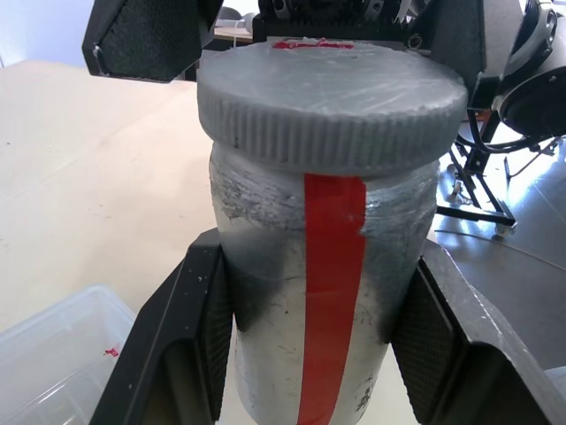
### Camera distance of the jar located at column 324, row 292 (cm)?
Approximately 6cm.

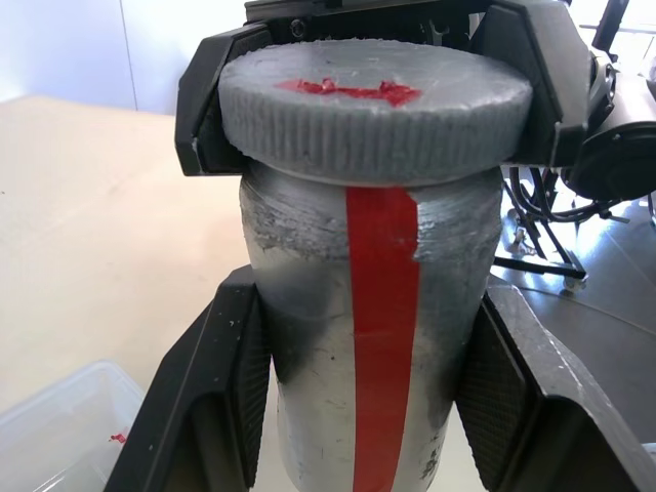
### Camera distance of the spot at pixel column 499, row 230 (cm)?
Approximately 6cm.

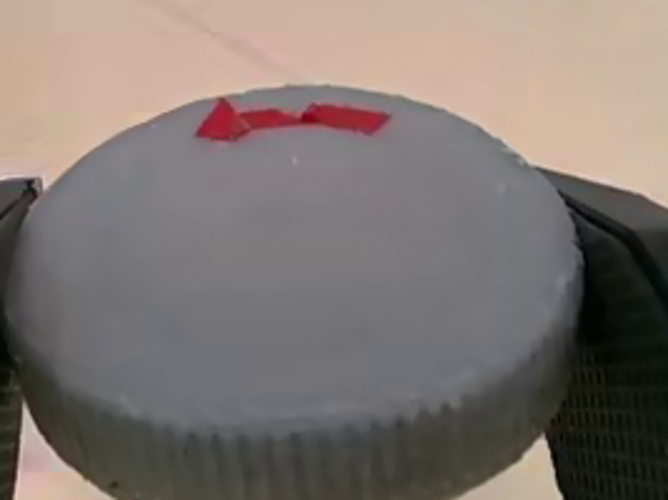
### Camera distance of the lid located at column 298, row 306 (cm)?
Approximately 8cm.

